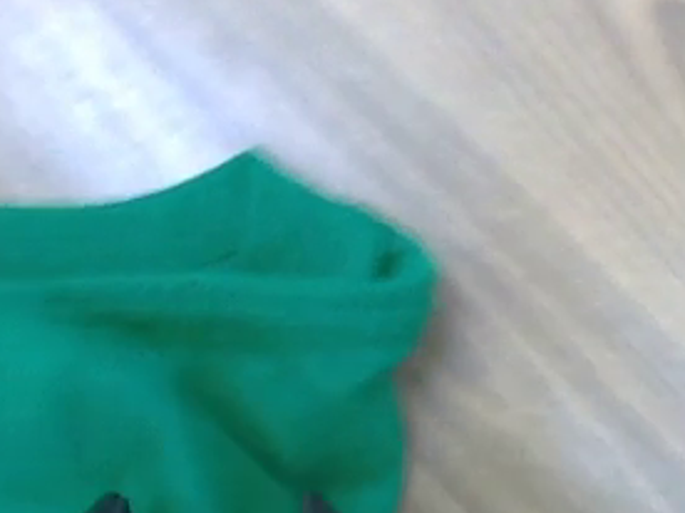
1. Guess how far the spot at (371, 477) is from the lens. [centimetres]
19.2
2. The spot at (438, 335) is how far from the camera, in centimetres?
19.8
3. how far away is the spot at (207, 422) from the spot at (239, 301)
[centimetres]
2.5
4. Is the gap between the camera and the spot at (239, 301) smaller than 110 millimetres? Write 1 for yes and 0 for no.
0
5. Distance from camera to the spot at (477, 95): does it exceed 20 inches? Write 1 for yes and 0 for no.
0
